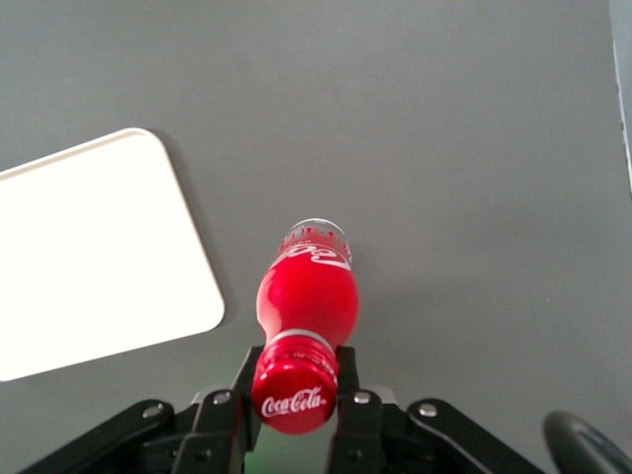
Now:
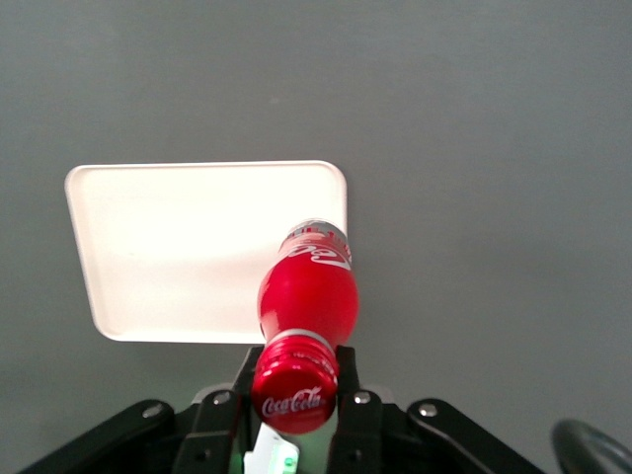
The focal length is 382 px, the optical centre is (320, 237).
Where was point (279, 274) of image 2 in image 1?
moved
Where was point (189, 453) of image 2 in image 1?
on the gripper
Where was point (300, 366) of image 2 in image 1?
moved
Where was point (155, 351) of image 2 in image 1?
[51, 382]
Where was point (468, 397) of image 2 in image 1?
[397, 355]
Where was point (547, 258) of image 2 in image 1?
[425, 165]
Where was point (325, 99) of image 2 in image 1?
[119, 60]
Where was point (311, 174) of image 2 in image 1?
[134, 146]
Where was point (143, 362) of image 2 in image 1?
[44, 398]
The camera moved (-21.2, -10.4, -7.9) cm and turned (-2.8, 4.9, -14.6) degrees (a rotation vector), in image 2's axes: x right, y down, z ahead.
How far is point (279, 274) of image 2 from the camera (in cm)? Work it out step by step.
In image 1: it moved, so can't triangulate
Depth by eye ~ 18.5 cm
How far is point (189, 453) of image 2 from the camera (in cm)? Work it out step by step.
In image 1: it moves with the camera, so can't triangulate
Depth by eye ~ 8.2 cm
